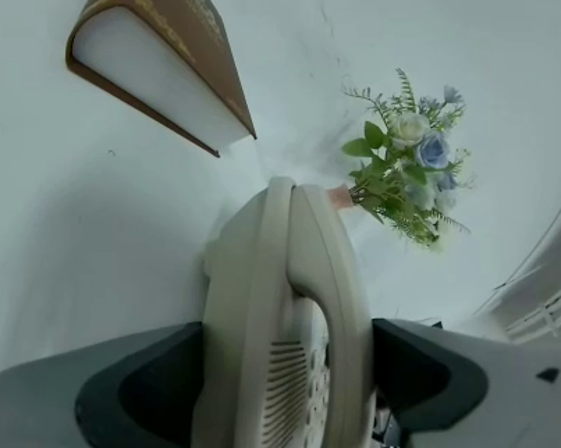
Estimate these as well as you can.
- How far back from the lens is the spot at pixel (249,169) in mm? Number only.
= 294
- How far back from the lens is the spot at pixel (382,123) in mm? Number only.
= 205
- How far back from the lens is the spot at pixel (255,284) in mm? Number only.
= 79
- How far back from the lens is the spot at pixel (318,155) in mm? Number only.
= 407
